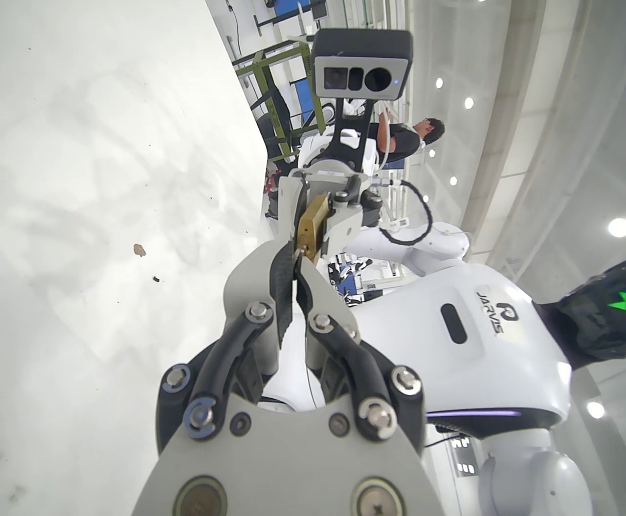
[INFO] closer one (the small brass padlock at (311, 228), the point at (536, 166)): the small brass padlock at (311, 228)
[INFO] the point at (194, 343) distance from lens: 28 cm
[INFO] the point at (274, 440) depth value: 5 cm
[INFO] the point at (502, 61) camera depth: 288 cm
